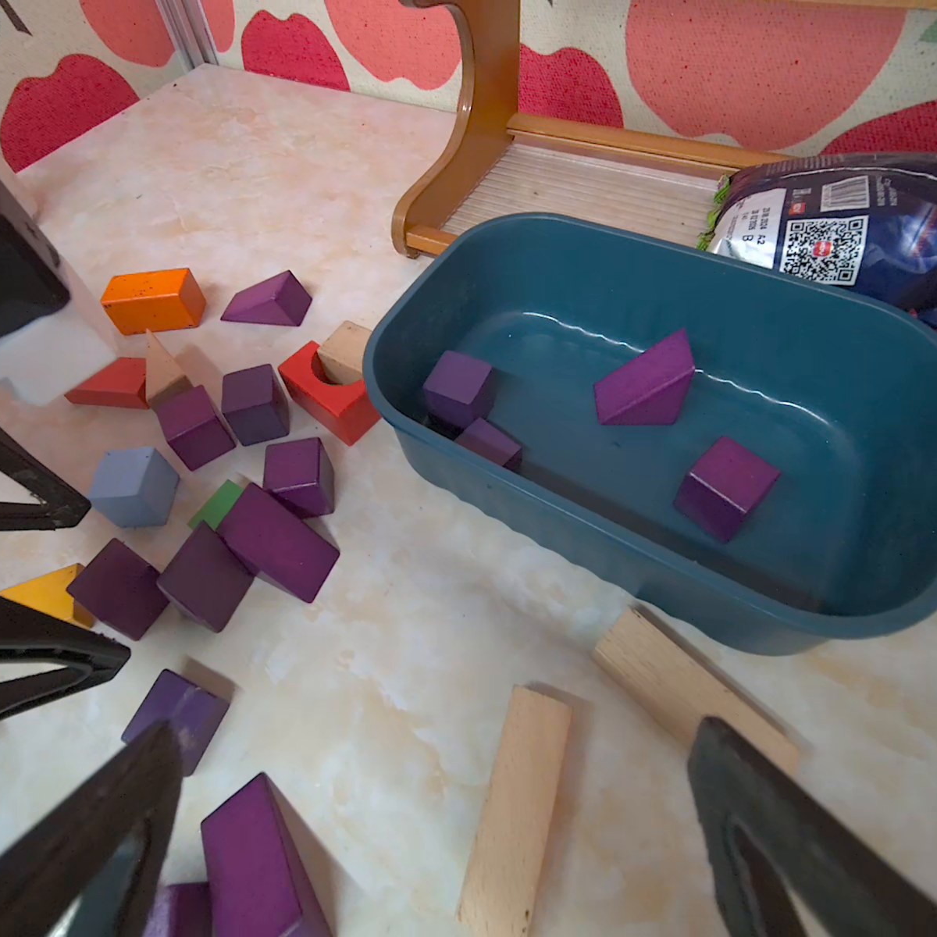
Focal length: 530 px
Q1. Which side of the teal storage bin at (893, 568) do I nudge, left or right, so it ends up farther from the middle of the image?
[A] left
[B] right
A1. A

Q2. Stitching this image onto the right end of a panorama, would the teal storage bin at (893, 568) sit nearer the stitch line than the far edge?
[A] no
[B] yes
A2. A

